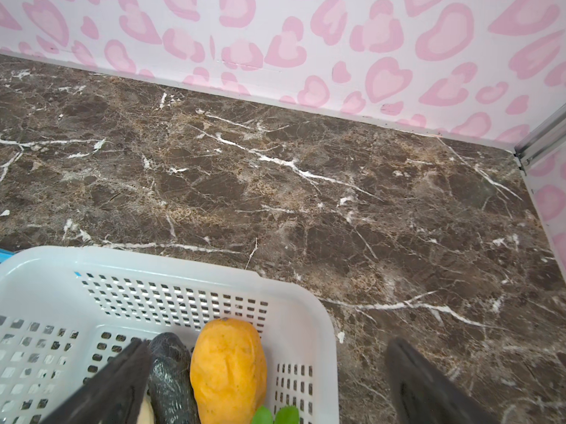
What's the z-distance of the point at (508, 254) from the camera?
roughly 36.7 cm
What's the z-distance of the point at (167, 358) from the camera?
roughly 21.3 cm
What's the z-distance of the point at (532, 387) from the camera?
roughly 29.0 cm
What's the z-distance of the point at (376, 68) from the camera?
roughly 42.7 cm
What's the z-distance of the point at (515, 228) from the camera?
roughly 39.0 cm
